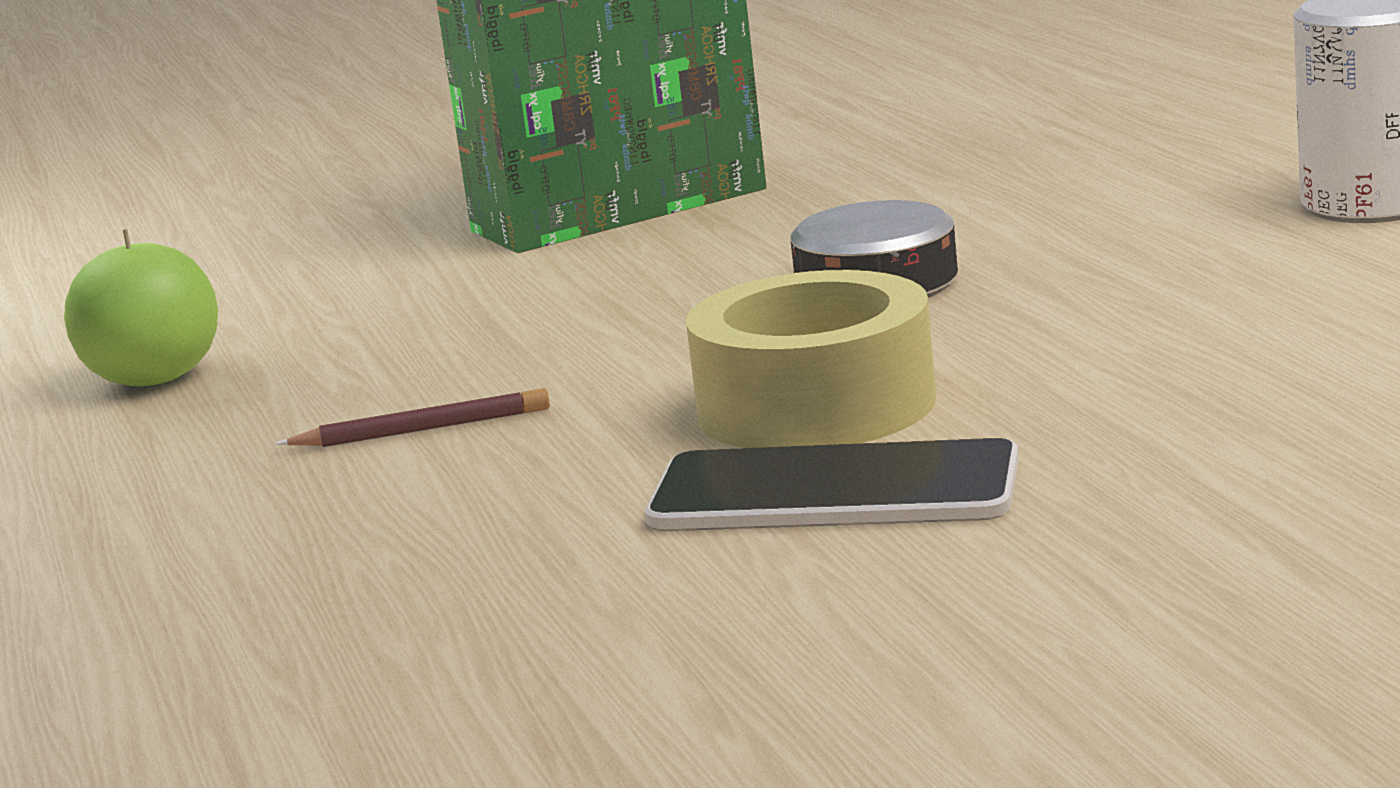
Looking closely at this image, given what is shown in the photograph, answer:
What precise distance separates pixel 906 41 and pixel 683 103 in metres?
0.43

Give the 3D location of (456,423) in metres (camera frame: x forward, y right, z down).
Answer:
(1.202, -0.115, 0.014)

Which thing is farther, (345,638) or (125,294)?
(125,294)

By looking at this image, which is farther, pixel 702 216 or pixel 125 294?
pixel 702 216

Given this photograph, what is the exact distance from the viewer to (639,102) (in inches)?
58.27

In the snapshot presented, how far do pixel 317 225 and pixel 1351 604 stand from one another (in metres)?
0.83

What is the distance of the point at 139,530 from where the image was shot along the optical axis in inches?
44.21

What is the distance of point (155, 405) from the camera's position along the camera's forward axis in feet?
4.21

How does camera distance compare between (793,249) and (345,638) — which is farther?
(793,249)

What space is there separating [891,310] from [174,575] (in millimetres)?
333

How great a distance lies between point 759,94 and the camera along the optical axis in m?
1.77

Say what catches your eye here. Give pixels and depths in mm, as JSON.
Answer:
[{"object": "can", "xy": [880, 242], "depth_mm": 1285}, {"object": "pen", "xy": [423, 419], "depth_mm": 1197}]

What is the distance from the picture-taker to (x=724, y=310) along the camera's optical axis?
1166 mm

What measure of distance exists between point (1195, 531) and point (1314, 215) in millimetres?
420

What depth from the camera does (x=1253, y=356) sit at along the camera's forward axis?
1170 millimetres

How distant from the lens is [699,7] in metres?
1.48

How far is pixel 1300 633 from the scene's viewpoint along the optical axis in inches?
35.46

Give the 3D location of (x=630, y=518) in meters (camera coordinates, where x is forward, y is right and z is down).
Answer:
(1.071, -0.029, 0.052)
